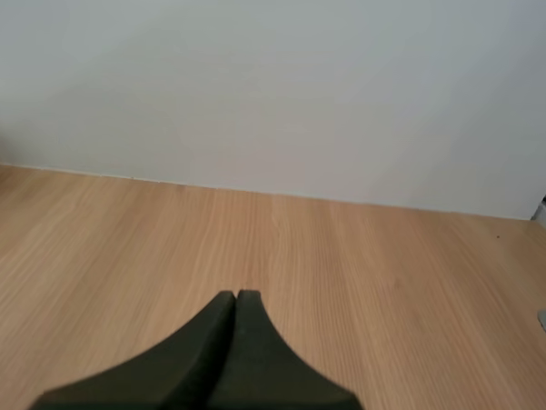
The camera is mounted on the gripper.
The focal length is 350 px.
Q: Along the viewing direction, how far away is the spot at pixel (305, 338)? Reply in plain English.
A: Looks like 31 centimeters.
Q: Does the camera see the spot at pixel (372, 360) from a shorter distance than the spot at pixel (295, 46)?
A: Yes.
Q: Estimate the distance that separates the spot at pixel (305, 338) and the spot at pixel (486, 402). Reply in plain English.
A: ~15 centimeters
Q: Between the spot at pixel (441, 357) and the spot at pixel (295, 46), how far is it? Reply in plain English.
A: It comes to 36 centimeters.
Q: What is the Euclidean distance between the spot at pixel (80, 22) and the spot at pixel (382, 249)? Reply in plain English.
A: That's roughly 44 centimeters.
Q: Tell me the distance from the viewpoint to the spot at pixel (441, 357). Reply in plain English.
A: Roughly 31 centimeters from the viewpoint.
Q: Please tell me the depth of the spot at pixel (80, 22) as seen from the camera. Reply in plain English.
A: The depth is 40 centimeters.
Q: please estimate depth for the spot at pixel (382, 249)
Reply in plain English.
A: The camera is 44 centimeters from the spot at pixel (382, 249).
